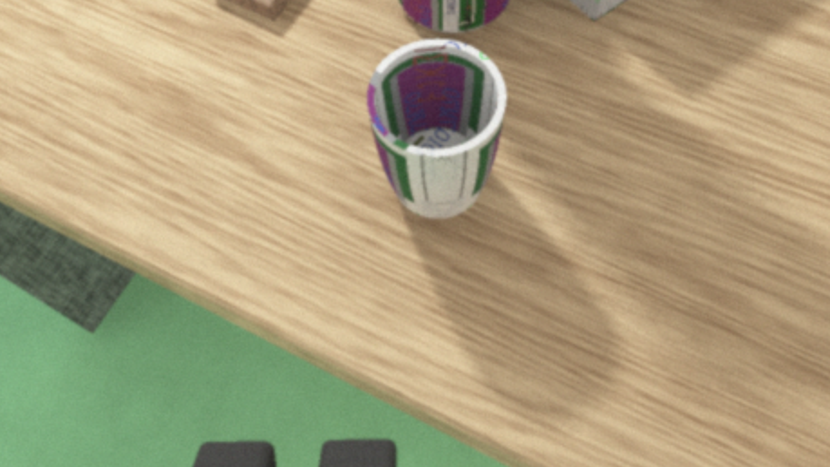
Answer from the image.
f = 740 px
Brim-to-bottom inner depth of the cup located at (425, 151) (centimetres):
5.0 cm
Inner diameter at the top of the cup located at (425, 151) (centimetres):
4.2 cm
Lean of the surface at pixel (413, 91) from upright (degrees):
3 deg
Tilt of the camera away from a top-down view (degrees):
24 deg
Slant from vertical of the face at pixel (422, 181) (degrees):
3 deg
